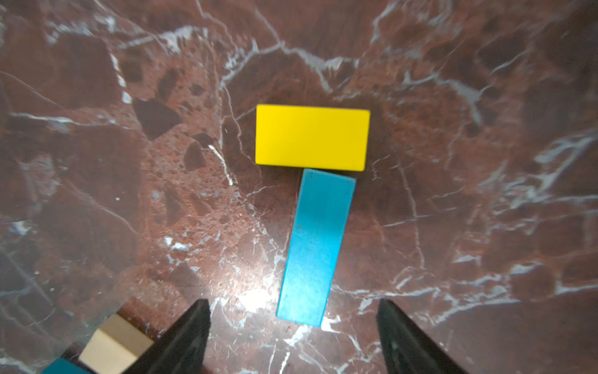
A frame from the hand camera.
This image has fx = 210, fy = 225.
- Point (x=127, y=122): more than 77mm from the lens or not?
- yes
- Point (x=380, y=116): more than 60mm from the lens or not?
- yes
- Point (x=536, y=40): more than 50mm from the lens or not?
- yes
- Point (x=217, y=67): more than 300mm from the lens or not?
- no
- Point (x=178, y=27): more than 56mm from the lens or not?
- yes
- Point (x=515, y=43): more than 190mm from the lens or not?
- no
